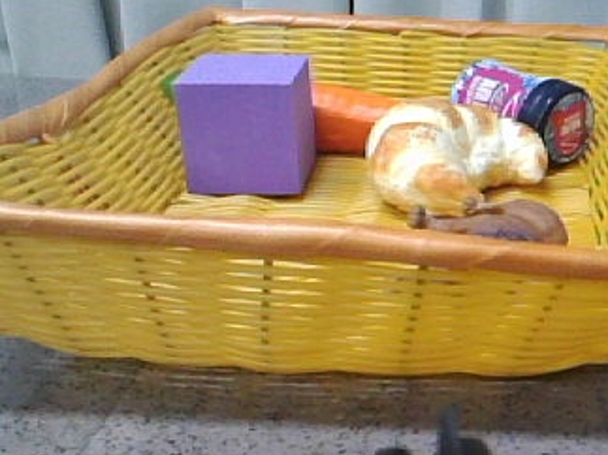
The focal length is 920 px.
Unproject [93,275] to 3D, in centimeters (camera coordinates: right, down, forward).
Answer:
(-6.2, 1.5, 28.6)

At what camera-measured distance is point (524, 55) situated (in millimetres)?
594

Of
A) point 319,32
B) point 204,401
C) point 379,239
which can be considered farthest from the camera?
point 319,32

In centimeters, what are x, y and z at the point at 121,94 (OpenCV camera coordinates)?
(-9.4, -6.9, 50.2)

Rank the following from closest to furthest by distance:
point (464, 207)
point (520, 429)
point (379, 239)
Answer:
point (379, 239) < point (520, 429) < point (464, 207)

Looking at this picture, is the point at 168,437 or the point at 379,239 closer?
the point at 379,239

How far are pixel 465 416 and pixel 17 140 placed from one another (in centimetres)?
22.5

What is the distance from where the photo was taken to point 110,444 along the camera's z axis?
29.9 centimetres

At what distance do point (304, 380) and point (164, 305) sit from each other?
0.208 ft

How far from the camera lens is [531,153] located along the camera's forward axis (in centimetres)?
48.0

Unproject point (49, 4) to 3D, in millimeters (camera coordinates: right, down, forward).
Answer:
(-201, -178, 786)

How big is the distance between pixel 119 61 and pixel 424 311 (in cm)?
30.1

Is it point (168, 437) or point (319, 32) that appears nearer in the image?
point (168, 437)

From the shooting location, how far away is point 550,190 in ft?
1.61

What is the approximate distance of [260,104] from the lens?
0.47 metres

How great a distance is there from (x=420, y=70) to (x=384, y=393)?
33.3 centimetres

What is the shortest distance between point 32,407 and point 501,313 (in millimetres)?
161

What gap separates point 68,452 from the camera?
29.7 centimetres

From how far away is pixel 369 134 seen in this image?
1.747 feet

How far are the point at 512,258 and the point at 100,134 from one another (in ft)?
0.90

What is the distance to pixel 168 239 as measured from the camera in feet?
0.88

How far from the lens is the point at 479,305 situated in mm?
273

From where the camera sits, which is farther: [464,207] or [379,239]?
[464,207]
